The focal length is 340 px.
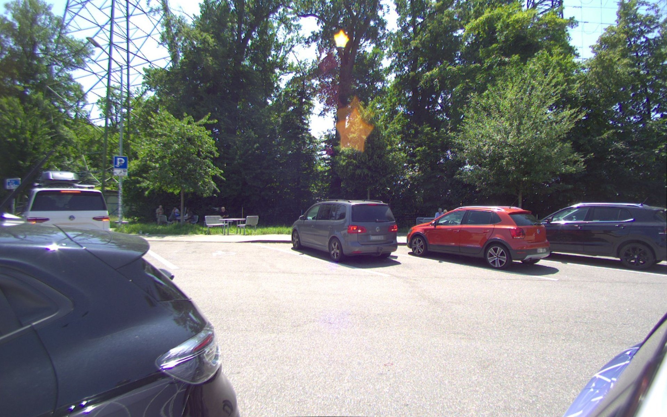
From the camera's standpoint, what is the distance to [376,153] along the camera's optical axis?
1788cm

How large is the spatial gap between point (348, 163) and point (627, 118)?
1854cm

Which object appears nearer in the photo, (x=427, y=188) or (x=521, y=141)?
(x=521, y=141)

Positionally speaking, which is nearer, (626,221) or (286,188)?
(626,221)

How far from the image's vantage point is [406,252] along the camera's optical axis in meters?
10.7

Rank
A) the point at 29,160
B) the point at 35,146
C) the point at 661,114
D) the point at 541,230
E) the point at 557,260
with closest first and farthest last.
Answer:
the point at 541,230 < the point at 557,260 < the point at 661,114 < the point at 29,160 < the point at 35,146

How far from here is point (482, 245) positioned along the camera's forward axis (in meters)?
8.65

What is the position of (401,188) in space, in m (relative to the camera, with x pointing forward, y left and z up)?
(25.62, -5.36, 1.15)

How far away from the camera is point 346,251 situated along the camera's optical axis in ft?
28.9

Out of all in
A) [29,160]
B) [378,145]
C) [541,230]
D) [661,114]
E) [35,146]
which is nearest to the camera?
[541,230]

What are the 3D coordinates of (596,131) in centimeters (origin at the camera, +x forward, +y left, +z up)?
(2019, -1567, 411)

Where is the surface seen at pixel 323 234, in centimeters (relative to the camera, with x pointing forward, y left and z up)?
(985, 16, -82)

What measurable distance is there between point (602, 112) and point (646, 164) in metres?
4.00

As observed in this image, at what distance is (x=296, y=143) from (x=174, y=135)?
31.8 ft

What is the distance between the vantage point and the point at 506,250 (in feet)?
26.8

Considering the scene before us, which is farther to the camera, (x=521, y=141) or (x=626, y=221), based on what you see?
(x=521, y=141)

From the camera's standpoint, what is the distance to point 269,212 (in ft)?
90.9

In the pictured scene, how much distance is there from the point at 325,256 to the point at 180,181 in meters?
11.1

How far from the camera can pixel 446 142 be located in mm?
29934

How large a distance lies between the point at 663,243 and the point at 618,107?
881 inches

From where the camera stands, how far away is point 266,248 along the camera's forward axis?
1148 centimetres

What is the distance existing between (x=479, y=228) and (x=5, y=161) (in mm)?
33900

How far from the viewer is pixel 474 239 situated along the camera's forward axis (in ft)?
29.0
